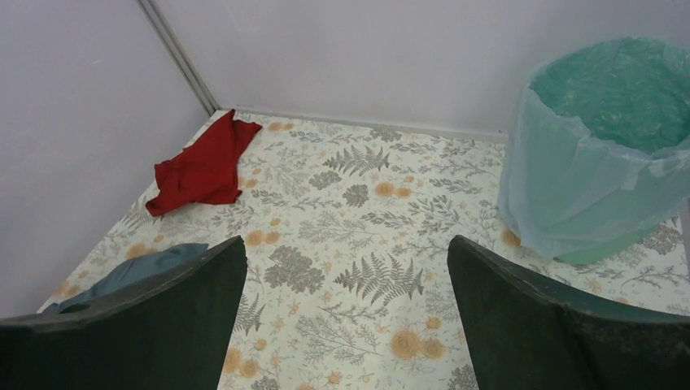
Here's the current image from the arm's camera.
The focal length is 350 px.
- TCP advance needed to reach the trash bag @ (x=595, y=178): 7.5 in
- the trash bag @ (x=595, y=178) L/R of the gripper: right
